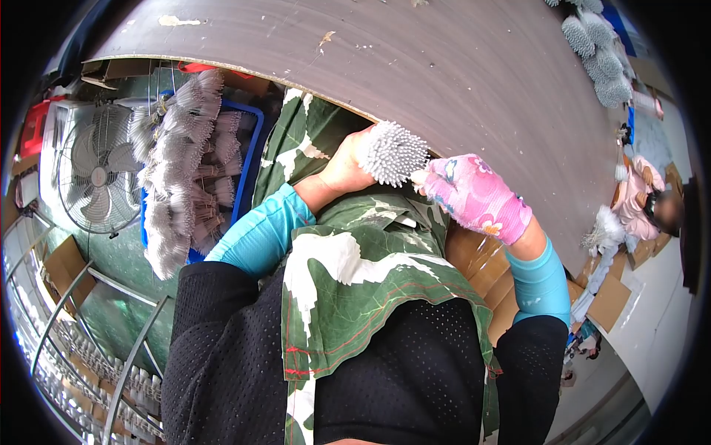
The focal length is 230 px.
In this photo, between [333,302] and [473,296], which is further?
[333,302]

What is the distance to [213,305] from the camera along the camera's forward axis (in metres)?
0.19

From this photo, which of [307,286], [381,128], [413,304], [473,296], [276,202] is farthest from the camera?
[276,202]

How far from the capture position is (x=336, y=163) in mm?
299

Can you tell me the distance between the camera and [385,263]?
0.782 feet

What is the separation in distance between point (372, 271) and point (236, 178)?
0.62m

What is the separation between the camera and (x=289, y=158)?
0.32 metres

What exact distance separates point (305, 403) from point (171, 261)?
2.282 ft

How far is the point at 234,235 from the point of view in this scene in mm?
265

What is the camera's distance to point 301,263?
18.5 cm

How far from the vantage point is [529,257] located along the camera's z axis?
0.594ft

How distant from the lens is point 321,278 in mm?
178

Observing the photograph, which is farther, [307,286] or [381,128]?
[381,128]

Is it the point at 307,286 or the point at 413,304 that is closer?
the point at 307,286

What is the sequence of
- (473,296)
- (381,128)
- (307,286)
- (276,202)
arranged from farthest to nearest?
(276,202)
(381,128)
(307,286)
(473,296)

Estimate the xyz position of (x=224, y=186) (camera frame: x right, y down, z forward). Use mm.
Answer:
(-401, -157, 628)

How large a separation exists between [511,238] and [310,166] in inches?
11.15

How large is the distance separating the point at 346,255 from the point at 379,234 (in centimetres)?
6.9

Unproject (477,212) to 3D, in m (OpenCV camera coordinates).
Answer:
(0.118, -0.021, 0.188)

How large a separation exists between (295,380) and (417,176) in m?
0.22

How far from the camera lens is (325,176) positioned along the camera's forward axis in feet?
0.99

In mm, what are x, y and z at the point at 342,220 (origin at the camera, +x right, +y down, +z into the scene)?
(-12, -19, 294)

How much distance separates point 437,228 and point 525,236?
21.4 cm
